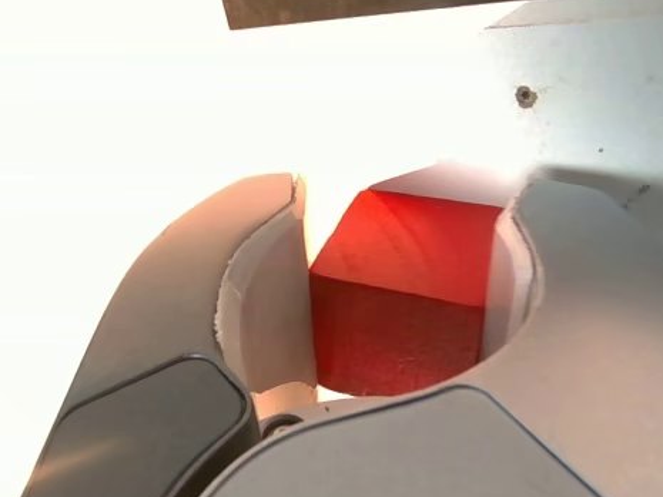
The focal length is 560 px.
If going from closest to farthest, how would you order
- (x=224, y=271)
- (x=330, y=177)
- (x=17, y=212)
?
1. (x=224, y=271)
2. (x=330, y=177)
3. (x=17, y=212)

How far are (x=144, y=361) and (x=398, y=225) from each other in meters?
0.076

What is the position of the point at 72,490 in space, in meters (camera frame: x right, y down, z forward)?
(-0.028, 0.027, 0.060)

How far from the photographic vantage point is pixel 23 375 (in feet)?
1.040

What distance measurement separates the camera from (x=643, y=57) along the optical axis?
114 mm

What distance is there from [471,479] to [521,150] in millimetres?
97

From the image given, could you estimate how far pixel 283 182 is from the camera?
109mm

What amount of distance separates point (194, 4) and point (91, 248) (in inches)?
4.65

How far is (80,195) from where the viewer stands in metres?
0.203

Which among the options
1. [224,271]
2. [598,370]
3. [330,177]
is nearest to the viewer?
[598,370]

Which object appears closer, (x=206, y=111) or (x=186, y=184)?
(x=206, y=111)

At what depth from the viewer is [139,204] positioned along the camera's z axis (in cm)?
19.5

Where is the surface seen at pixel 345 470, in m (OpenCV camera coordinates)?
(0.001, 0.022, 0.057)

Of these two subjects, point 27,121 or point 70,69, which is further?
point 27,121

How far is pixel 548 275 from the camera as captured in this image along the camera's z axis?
8.0 cm

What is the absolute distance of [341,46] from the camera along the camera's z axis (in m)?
0.135

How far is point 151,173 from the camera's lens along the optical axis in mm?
183

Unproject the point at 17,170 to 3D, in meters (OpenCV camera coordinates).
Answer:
(-0.121, -0.030, 0.208)

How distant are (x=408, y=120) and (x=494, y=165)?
0.024m

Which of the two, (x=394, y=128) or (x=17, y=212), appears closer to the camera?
(x=394, y=128)

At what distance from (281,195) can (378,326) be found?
0.036m

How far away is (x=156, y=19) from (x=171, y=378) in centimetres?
11.5

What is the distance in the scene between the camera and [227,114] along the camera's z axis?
0.159 m
